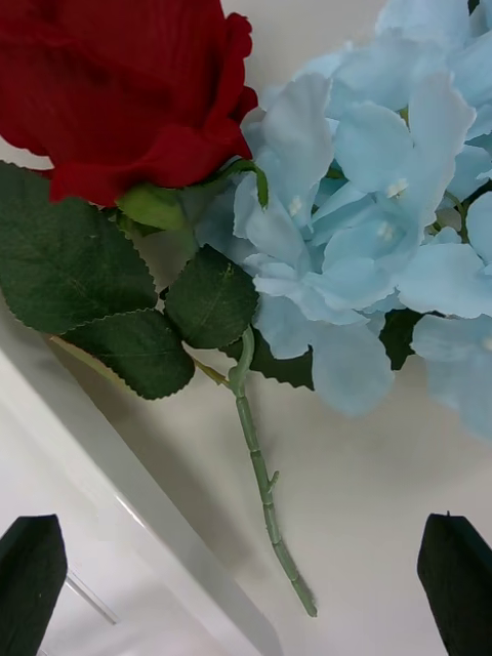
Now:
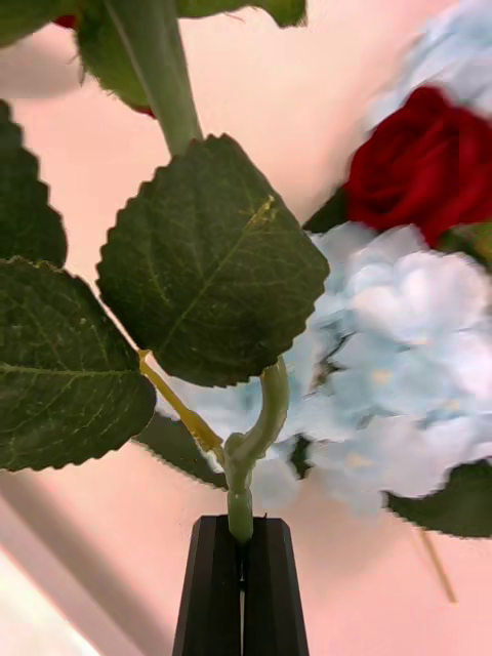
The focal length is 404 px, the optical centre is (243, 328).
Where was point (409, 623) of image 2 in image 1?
out of view
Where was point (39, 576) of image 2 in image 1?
[85, 429]
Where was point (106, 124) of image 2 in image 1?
out of view
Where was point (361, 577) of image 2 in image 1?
[465, 502]
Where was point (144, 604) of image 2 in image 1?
[205, 480]
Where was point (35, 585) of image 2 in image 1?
[80, 439]
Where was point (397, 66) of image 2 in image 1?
out of view
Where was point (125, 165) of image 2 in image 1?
out of view
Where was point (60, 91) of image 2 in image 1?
out of view
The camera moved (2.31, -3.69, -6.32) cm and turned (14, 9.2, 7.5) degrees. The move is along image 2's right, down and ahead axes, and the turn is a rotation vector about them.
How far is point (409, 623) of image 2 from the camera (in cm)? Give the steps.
Match in image 1: out of view, so can't triangulate
Estimated depth: about 28.8 cm
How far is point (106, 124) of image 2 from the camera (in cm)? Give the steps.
Match in image 1: out of view, so can't triangulate
Estimated depth: about 22.0 cm
